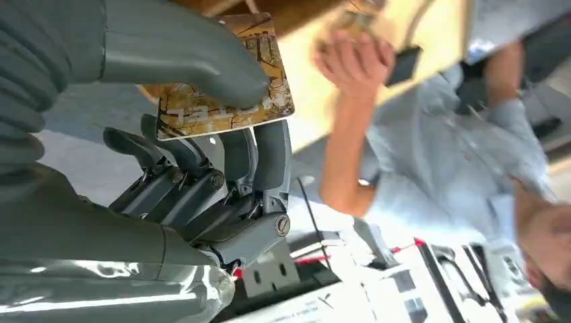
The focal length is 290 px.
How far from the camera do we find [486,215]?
0.56 m

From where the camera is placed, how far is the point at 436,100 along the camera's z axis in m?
0.70

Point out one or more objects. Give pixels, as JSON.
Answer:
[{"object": "brown patterned card", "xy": [195, 118]}]

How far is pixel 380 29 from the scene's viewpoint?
425mm
